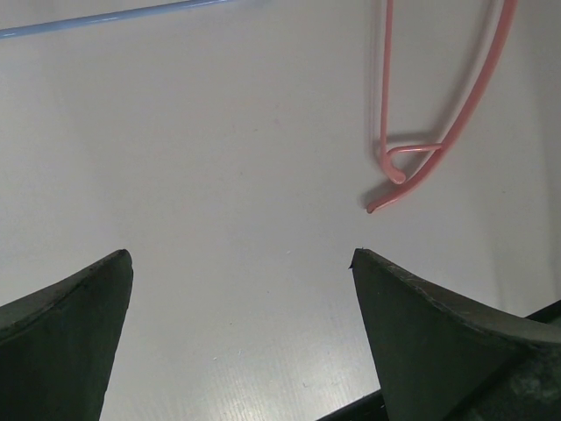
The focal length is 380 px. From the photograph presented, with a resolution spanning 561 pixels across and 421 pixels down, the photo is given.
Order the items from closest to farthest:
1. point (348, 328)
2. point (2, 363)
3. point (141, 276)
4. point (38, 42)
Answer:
1. point (2, 363)
2. point (38, 42)
3. point (141, 276)
4. point (348, 328)

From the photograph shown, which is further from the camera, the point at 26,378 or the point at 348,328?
the point at 348,328

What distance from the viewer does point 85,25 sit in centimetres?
22.0

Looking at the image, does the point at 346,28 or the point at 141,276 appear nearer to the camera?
the point at 141,276

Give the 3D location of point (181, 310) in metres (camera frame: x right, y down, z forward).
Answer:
(-0.074, 0.075, 0.274)

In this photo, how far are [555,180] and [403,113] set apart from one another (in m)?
0.184

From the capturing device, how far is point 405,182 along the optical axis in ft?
1.056

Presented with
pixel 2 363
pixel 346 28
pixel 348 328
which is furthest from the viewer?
pixel 348 328

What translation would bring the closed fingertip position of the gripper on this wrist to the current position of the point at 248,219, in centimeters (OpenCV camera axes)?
(-0.9, -1.1, 13.2)

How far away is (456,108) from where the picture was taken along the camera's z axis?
1.070ft

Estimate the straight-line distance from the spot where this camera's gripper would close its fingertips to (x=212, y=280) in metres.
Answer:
0.139

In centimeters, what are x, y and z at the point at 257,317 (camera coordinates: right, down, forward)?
(-1.9, 8.5, 29.8)

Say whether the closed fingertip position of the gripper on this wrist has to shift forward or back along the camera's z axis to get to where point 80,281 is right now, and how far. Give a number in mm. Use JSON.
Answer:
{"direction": "back", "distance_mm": 46}

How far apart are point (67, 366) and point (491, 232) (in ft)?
1.215

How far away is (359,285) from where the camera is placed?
0.479 ft

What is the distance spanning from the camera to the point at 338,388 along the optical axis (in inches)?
13.35

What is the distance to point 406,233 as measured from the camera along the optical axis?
1.090ft

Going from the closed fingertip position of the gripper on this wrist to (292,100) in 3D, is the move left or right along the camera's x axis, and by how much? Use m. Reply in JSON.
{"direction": "right", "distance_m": 0.023}

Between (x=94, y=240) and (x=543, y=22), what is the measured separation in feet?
1.328

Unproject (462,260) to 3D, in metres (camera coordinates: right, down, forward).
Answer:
(0.165, 0.046, 0.360)

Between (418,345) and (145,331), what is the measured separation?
0.731 feet

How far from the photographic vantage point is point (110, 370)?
4.75 inches

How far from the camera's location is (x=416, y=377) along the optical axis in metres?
0.099

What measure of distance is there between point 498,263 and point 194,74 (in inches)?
12.84

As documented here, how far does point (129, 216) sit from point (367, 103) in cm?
19.6

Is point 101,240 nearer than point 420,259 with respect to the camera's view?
Yes

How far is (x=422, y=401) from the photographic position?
3.76 inches
